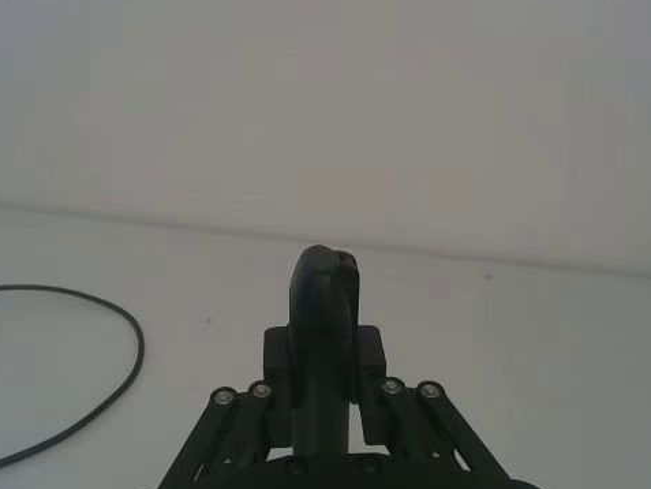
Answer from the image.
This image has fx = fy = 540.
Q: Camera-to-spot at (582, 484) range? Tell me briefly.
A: I'd estimate 31.9 cm.
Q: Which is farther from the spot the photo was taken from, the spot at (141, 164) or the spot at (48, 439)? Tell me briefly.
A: The spot at (141, 164), it's more distant.
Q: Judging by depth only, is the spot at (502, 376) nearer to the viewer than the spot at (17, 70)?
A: Yes.
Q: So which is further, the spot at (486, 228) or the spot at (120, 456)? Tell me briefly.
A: The spot at (486, 228) lies farther out.
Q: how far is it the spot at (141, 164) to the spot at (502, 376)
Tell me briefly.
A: The distance is about 41.3 cm.
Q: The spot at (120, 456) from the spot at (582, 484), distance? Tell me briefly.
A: I'd say 27.1 cm.
